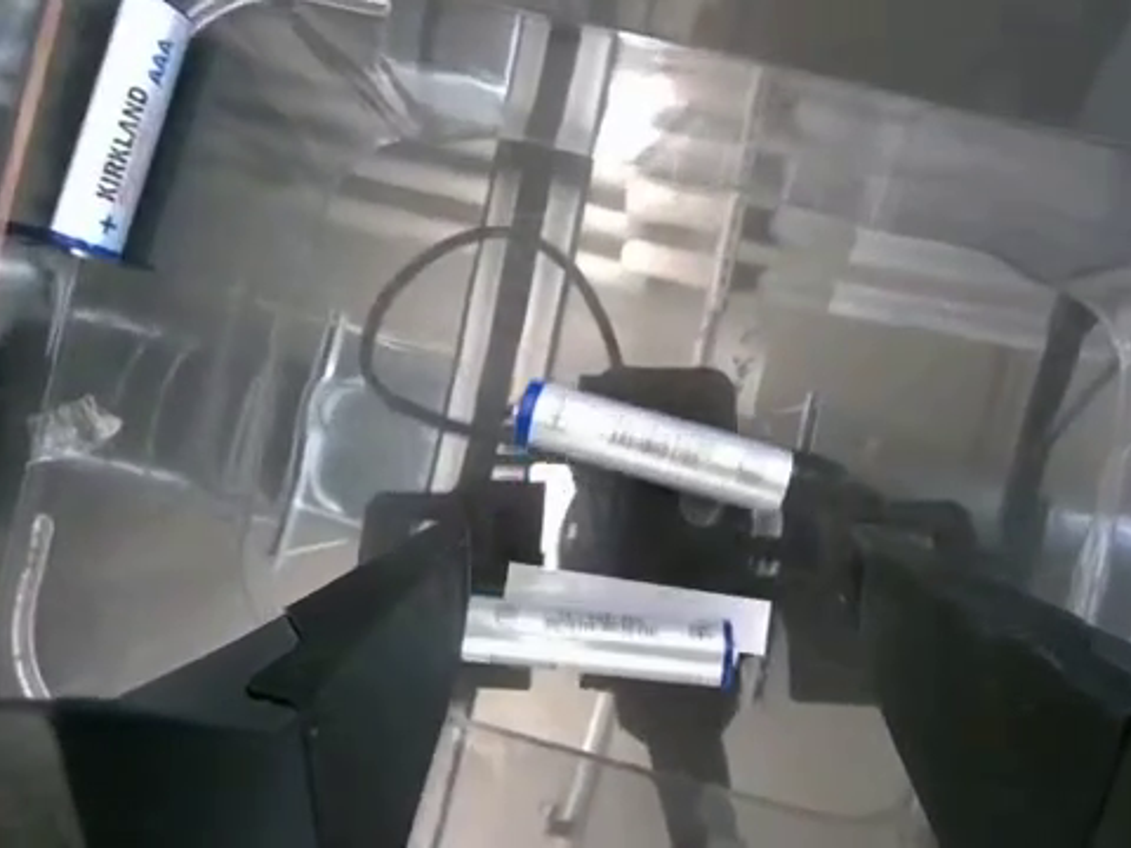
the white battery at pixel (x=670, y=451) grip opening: 1.0 centimeters
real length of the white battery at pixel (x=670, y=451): 4.4 centimeters
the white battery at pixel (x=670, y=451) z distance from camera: 11.9 centimeters
